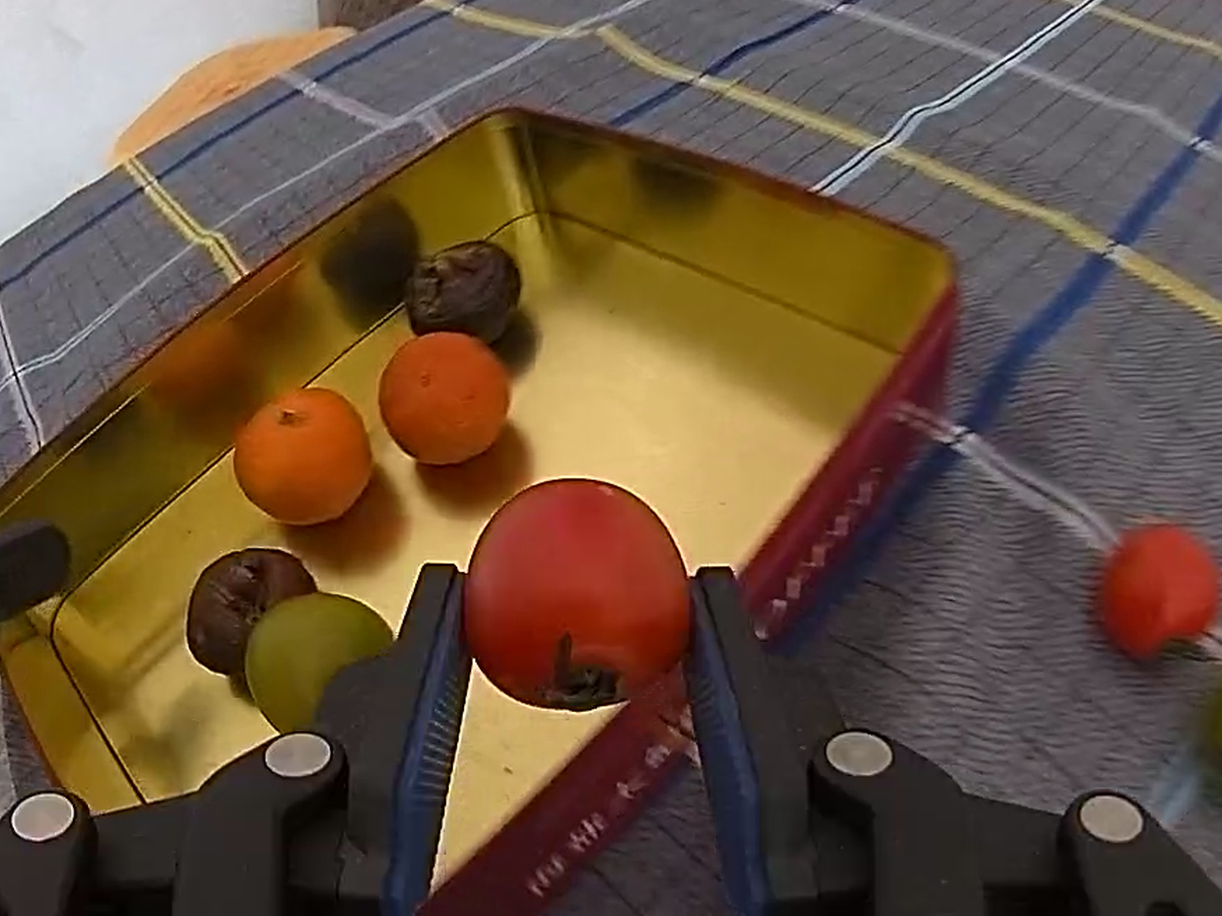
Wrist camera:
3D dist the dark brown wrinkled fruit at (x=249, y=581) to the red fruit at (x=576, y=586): 0.130m
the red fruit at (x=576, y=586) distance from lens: 0.106m
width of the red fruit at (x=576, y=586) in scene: 0.029m
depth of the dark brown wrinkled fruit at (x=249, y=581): 0.203m
